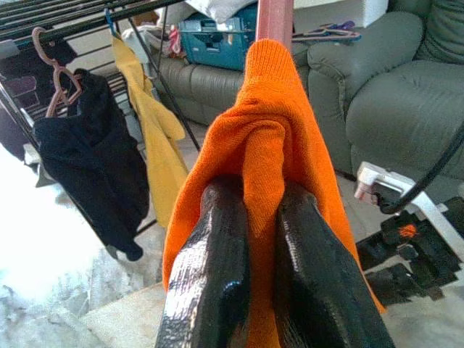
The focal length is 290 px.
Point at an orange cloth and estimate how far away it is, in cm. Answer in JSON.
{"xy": [266, 141], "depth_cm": 7.5}
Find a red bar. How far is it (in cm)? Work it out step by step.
Location: (274, 25)
Endpoints: (257, 23), (292, 25)
Size in pixels = sqrt((292 - 257)^2 + (25 - 23)^2) = 35 px
True size ≈ 1.4 cm
Distance = focal length * true size / size in pixels = 290 * 1.4 / 35 = 11.6 cm
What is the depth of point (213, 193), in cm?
7.7
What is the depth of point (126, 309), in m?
0.985
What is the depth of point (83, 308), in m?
1.017
